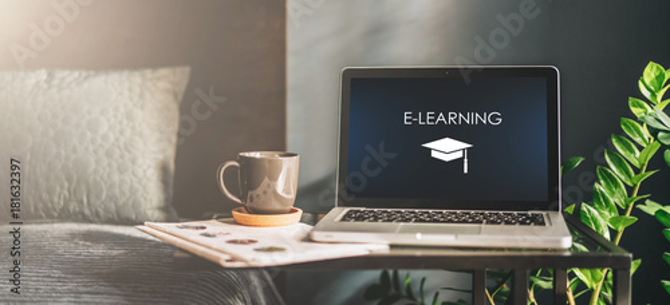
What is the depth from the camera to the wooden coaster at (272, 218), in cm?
103.4
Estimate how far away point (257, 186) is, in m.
1.048
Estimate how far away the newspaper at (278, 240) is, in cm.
88.3
